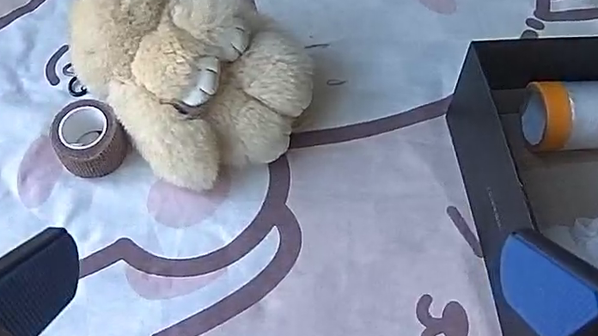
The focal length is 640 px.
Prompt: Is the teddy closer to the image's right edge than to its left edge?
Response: No

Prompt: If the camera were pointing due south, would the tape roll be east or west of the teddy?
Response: East

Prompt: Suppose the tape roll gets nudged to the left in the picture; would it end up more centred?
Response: No

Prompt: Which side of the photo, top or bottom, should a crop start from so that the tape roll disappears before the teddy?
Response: Bottom

